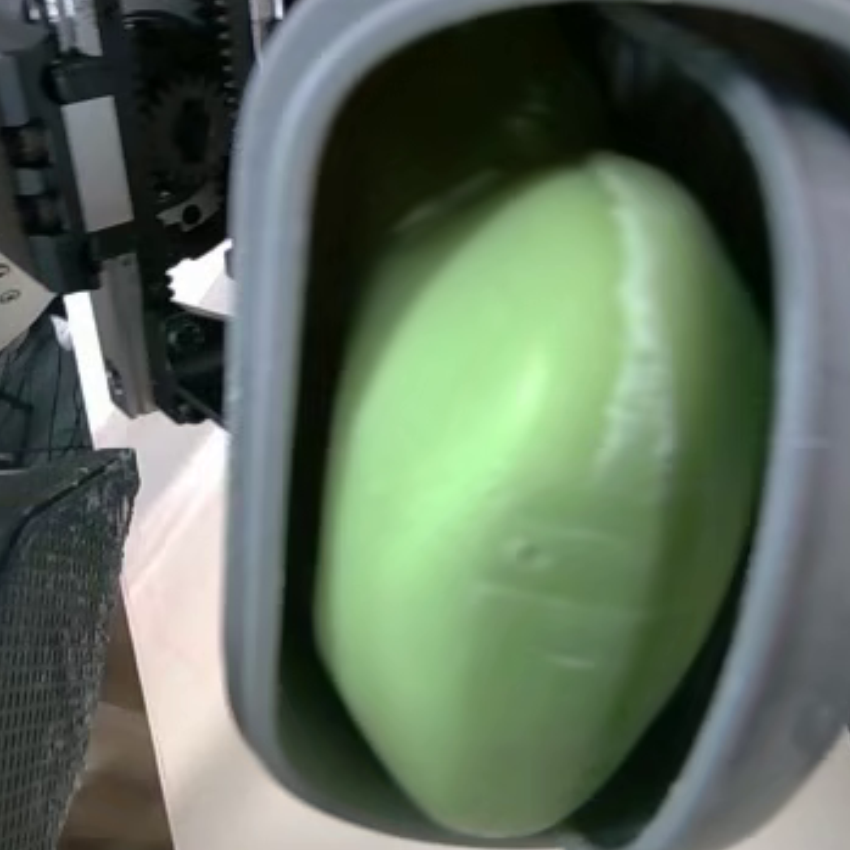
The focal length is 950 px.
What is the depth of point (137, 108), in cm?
14.0
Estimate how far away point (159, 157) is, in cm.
14.6
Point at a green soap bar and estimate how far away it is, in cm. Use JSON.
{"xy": [546, 446], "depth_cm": 5.4}
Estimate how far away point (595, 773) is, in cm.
6.0
